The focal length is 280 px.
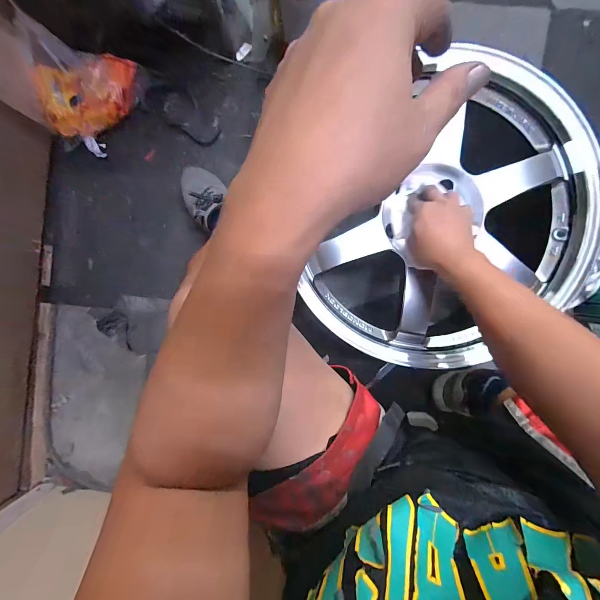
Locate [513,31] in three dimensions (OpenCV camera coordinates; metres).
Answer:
(0.504, -0.634, 0.657)

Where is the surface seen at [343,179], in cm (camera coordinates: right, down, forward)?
(2.0, -5.5, 12.8)

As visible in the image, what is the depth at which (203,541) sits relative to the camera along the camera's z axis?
0.180 m

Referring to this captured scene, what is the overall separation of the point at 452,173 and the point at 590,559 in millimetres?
494

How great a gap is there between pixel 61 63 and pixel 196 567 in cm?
97.8

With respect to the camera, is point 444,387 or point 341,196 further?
point 444,387

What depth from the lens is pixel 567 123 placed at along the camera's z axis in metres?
0.428

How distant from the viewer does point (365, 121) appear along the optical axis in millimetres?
120

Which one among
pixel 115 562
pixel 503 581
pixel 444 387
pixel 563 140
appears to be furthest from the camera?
pixel 444 387

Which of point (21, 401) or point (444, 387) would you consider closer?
point (444, 387)

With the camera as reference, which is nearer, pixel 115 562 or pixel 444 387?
pixel 115 562

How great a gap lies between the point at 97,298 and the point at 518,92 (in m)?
1.052

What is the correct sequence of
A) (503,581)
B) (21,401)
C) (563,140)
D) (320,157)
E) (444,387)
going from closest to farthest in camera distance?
1. (320,157)
2. (503,581)
3. (563,140)
4. (444,387)
5. (21,401)

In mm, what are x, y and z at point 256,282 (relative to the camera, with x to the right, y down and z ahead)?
(-22, -9, 145)

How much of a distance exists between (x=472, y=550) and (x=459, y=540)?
0.035 ft

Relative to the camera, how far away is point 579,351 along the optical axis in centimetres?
25.8

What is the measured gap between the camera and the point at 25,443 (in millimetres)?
747

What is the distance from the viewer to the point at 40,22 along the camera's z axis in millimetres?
597

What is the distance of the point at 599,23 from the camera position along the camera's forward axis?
2.059ft

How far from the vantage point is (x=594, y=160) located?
41.6cm

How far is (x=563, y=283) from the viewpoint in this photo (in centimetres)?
44.1

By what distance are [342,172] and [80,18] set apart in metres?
0.882

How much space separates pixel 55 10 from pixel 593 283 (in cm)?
128.6
